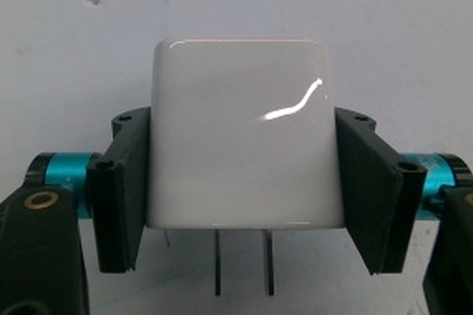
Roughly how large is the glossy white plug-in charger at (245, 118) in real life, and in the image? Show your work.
Real size ≈ 4.3 cm
Edges: (245, 40), (245, 227)
Size in the image = 227 - 40 = 187 px
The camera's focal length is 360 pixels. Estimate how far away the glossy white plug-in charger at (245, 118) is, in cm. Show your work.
Depth = focal length * real size / size in the image = 360 * 4.3 / 187 = 8.3 cm
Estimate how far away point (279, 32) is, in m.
0.145
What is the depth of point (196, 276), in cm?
11.3
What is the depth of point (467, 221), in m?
0.059
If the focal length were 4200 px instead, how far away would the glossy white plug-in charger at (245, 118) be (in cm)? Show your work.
Depth = focal length * real size / size in the image = 4200 * 4.3 / 187 = 96.6 cm
